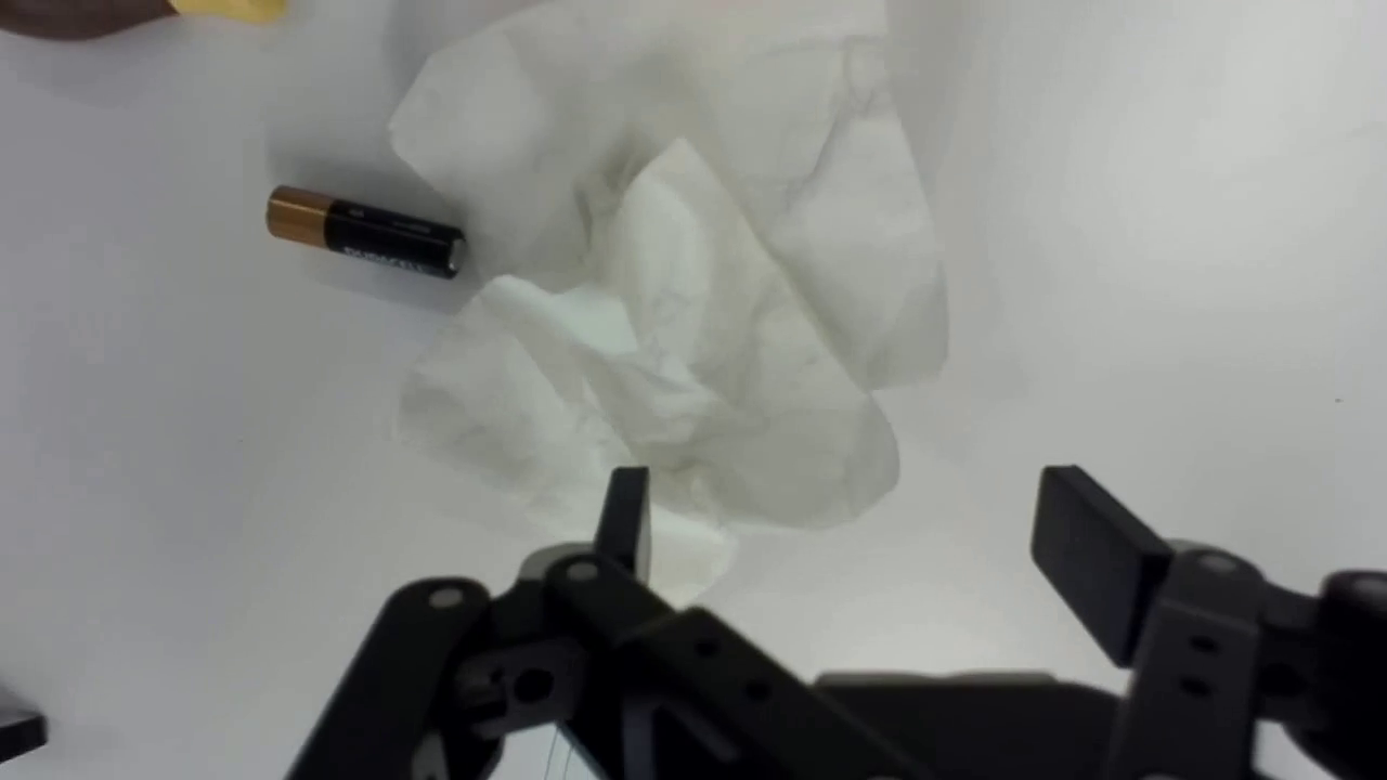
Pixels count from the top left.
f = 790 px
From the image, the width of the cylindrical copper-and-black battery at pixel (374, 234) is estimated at 1.3 cm.
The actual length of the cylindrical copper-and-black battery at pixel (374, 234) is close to 4.9 cm.
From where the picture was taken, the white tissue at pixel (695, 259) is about 18.2 cm away.
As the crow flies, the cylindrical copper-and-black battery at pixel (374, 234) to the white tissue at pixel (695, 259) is 8.3 cm.
